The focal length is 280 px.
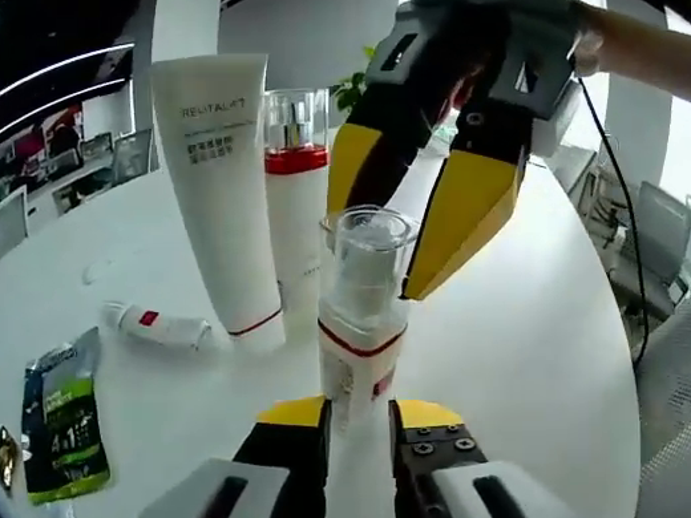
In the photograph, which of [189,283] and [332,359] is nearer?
[332,359]

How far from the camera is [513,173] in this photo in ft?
0.206

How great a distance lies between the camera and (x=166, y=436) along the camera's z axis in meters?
0.120

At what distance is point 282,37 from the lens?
226.3cm

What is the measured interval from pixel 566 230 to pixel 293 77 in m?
2.921

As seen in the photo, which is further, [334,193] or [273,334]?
[273,334]

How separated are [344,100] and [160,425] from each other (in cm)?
94.3

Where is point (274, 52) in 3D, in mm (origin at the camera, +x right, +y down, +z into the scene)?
(-803, -2256, 2385)

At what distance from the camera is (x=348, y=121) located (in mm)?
99

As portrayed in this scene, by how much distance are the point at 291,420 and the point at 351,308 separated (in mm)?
44

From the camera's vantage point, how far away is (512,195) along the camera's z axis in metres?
0.065

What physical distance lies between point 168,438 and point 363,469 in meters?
0.118

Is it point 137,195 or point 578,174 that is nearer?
point 137,195

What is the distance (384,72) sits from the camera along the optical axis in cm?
9.5

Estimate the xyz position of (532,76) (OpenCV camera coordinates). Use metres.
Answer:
(0.060, -0.062, 0.063)

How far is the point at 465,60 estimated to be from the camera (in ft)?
0.305

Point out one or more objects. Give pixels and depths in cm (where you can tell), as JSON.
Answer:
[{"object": "small tube", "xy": [158, 327], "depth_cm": 16.5}, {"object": "white table", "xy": [528, 352], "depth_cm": 17.7}, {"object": "taller bottle", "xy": [294, 206], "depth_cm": 15.5}, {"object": "white tube", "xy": [225, 193], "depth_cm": 12.3}, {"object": "small bottle", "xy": [358, 312], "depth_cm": 8.4}, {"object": "green sachet", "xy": [63, 419]}]

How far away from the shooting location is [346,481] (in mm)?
110
